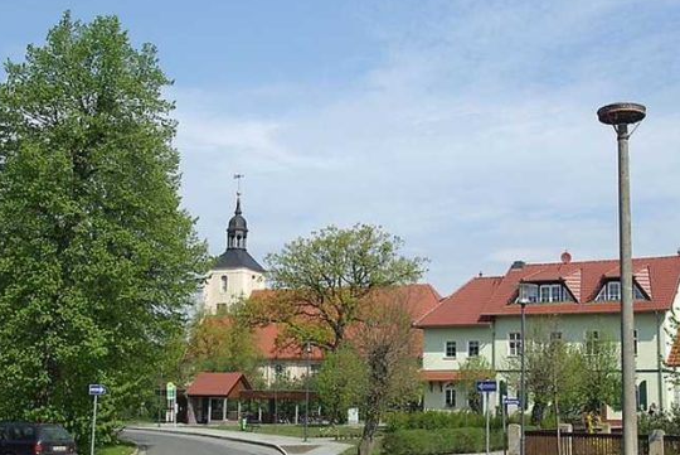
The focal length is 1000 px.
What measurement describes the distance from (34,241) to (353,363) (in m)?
17.1

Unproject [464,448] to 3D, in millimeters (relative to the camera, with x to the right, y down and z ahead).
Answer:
(5300, 9415, 42748)

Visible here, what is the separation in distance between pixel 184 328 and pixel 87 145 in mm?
9245

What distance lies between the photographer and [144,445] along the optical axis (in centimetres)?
4745

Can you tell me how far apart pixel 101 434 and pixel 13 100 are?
13.0 metres

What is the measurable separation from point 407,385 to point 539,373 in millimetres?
8295

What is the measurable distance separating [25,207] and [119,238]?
3.56 metres

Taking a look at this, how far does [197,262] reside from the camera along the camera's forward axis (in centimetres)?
4211

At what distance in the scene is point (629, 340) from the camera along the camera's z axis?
26242 mm

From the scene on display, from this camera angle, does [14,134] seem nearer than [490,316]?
Yes

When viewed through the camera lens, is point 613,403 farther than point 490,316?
No

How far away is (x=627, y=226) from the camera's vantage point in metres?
27.7

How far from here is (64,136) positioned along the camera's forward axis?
122ft

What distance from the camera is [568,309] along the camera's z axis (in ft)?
198

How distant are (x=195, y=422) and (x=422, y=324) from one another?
23.7 meters

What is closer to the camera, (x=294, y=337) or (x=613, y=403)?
(x=613, y=403)

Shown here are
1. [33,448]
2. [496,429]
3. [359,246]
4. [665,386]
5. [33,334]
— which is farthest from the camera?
[359,246]

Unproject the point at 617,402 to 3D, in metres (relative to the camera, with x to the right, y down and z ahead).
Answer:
(13.84, 8.72, 49.81)

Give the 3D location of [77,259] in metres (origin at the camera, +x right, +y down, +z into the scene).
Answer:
(-9.48, 1.14, 36.23)

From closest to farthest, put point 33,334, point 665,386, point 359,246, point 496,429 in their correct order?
point 33,334 < point 496,429 < point 665,386 < point 359,246

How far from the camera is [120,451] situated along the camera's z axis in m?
38.4

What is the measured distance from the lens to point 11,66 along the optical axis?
38.2 metres

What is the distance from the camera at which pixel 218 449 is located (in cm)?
4596
